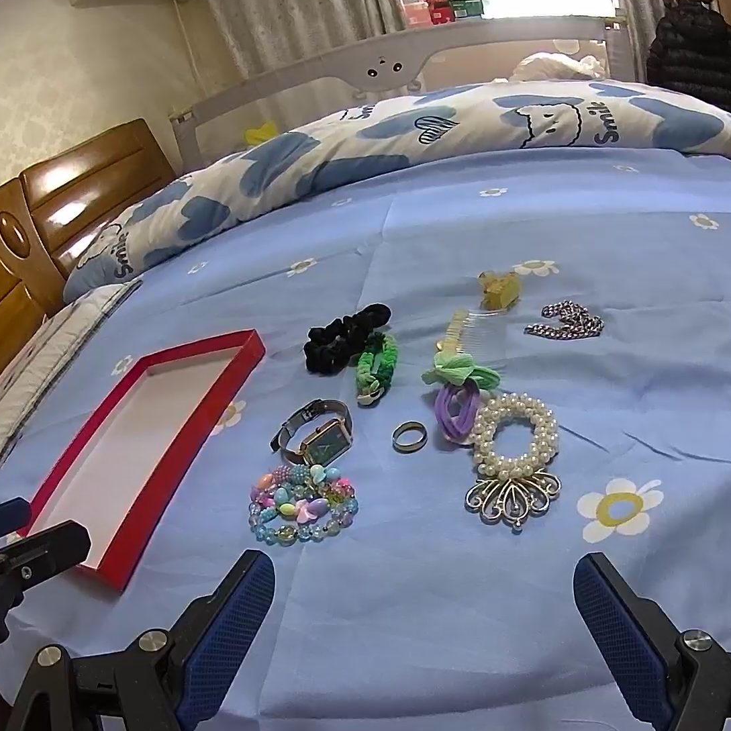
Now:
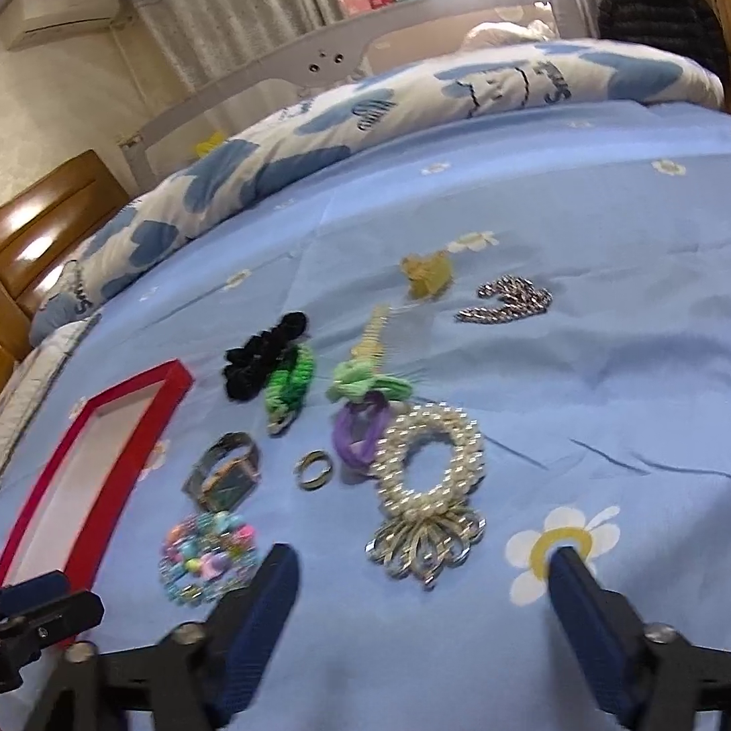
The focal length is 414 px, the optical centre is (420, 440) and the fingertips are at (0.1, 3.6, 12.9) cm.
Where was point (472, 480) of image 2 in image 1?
[551, 454]
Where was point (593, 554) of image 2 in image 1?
[645, 508]
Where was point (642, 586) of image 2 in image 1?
[681, 532]
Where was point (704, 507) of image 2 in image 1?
[722, 485]
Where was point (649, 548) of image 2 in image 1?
[684, 508]
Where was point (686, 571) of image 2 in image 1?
[709, 527]
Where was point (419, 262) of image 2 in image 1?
[494, 278]
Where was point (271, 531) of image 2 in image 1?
[368, 484]
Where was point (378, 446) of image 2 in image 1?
[476, 421]
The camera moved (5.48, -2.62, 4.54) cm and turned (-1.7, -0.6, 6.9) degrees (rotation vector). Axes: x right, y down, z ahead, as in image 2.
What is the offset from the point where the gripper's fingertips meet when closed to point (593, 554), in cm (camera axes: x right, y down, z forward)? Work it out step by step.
Same point in image 1: (645, 508)
Lens distortion: significant, but it mostly cancels in the depth
Corrected for the turn = (645, 508) rotated by (1.7, 0.6, -6.9) degrees = (656, 468)
Disparity in y = 468 - 554 = -86 px
Pixels from centre = 468 - 440 = 28 px
Depth = (focal length * move down - pixels from centre * move ahead) / disparity = (414 * (-2.62) - 28 * 4.54) / (-86) = (-1084.68 - 127.12) / (-86) = -1211.8 / (-86) = 14.1 cm
Right of the camera ~ 6.5 cm
Down from the camera ~ 4.2 cm
From the fingertips = (right, down, depth) - fingertips = (6.5, 4.2, 14.1) - (0.1, 3.6, 12.9) = (6.4, 0.6, 1.2) cm
Between the fingers? no
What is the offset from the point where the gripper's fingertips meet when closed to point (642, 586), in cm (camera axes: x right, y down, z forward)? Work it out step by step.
Same point in image 1: (681, 532)
Lens distortion: too large to triangulate
Depth by eye ~ 12.3 cm
Right of the camera ~ 7.8 cm
Down from the camera ~ 5.1 cm
From the fingertips = (right, down, depth) - fingertips = (7.8, 5.1, 12.3) - (0.1, 3.6, 12.9) = (7.7, 1.5, -0.6) cm
Between the fingers? no
